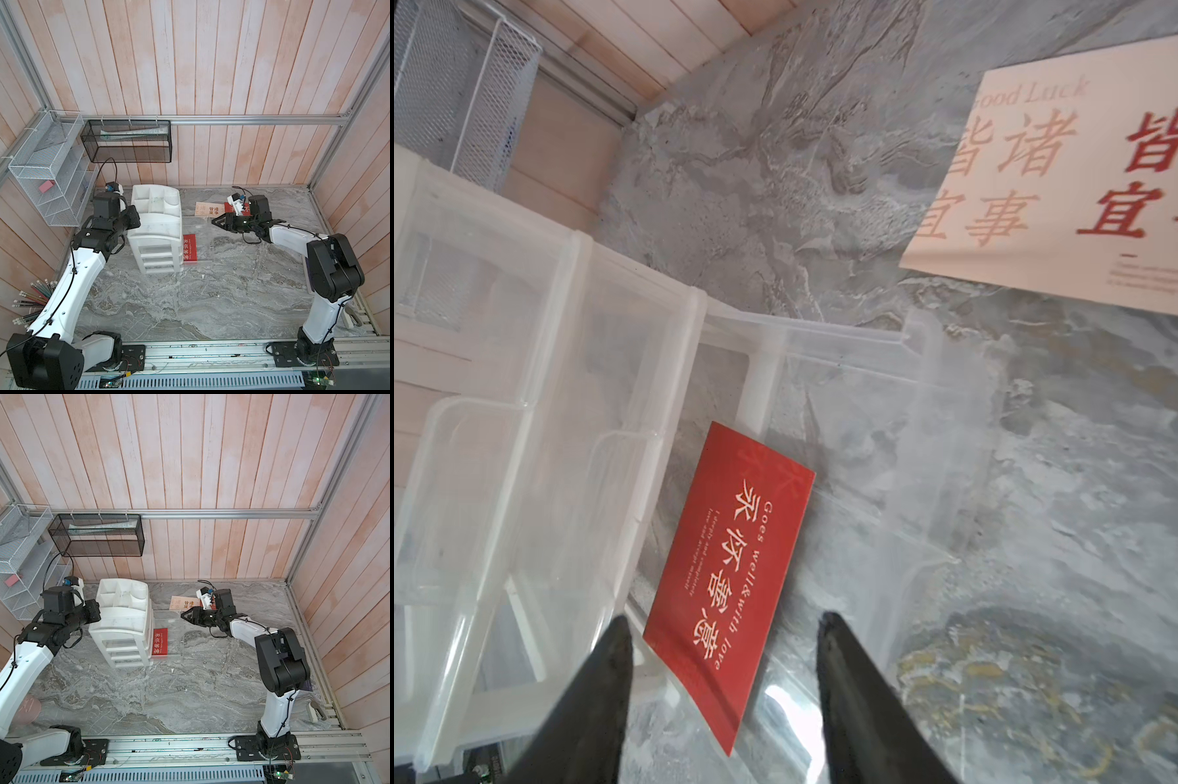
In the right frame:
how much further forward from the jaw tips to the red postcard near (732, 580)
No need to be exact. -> 12 cm
